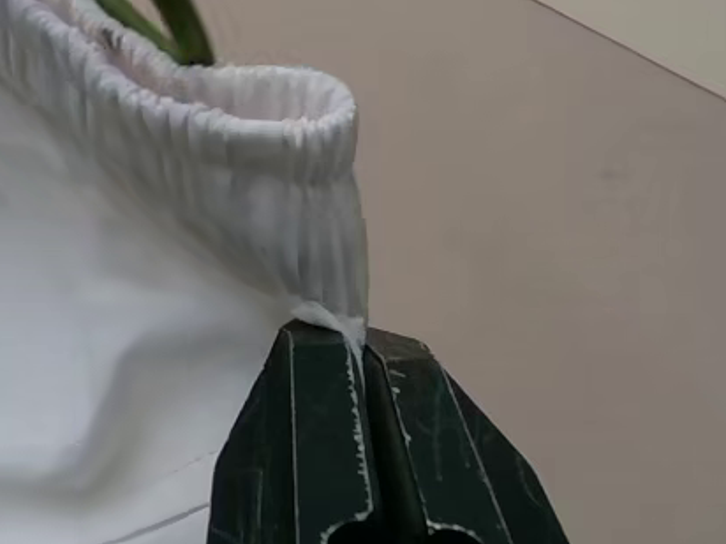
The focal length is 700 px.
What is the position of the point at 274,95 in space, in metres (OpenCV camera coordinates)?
(-0.011, -0.021, 0.082)

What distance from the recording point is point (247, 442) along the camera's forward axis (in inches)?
2.59

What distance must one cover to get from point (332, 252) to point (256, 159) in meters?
0.014

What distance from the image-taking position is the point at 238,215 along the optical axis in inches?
3.22

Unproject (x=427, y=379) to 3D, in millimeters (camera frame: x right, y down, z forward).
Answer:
(7, 11, 73)

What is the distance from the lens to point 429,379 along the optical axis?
0.073 m

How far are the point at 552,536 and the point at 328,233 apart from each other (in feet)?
0.128

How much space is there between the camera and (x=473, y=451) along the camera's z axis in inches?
2.62

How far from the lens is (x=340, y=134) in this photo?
0.077 metres

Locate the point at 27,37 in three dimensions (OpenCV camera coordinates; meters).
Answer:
(-0.043, -0.030, 0.086)

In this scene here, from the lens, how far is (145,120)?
0.260ft

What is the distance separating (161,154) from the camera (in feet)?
0.265

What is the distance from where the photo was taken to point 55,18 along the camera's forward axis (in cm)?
8.4

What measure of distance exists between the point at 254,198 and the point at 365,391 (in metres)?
0.025

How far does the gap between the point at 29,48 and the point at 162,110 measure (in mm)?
24

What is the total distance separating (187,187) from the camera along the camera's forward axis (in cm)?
8.3

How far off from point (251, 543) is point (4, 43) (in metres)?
0.074

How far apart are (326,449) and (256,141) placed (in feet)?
0.112
